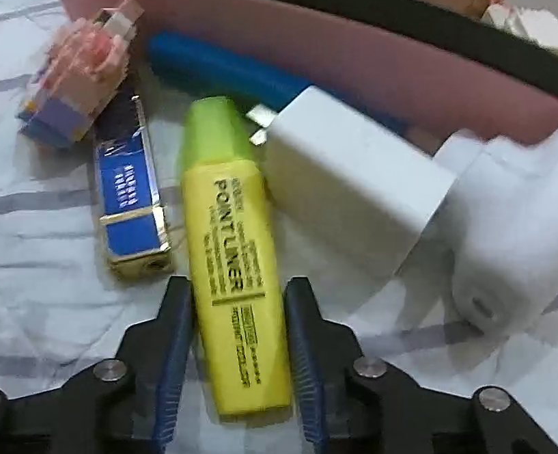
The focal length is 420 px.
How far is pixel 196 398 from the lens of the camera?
11.1 cm

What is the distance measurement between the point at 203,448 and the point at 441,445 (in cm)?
6.5

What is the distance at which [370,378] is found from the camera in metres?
0.080

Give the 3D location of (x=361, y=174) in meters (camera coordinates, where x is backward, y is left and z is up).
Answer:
(-0.103, -0.021, 0.013)

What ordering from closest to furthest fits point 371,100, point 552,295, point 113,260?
point 552,295 < point 113,260 < point 371,100

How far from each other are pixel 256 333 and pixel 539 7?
9.35 inches

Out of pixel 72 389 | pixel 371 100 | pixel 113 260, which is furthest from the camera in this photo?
pixel 371 100

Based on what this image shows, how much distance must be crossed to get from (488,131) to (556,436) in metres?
0.103

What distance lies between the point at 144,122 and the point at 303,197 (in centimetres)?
6.2

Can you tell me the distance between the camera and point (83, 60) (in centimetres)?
11.8

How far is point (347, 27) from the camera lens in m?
0.115

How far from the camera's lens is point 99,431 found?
0.208ft

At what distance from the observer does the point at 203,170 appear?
0.413ft

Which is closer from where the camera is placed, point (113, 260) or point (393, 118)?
point (113, 260)

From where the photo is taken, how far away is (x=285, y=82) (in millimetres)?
136

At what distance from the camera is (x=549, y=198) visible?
9.0 centimetres

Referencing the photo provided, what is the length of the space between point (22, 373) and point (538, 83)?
17.9 centimetres

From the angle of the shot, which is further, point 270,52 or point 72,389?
point 270,52

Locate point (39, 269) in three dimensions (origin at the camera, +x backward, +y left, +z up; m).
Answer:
(-0.124, 0.079, -0.016)

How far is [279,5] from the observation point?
117 mm

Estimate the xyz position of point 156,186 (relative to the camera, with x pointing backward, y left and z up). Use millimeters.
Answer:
(-128, 38, 12)

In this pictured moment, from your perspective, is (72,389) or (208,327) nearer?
(72,389)

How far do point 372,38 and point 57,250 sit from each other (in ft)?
0.401
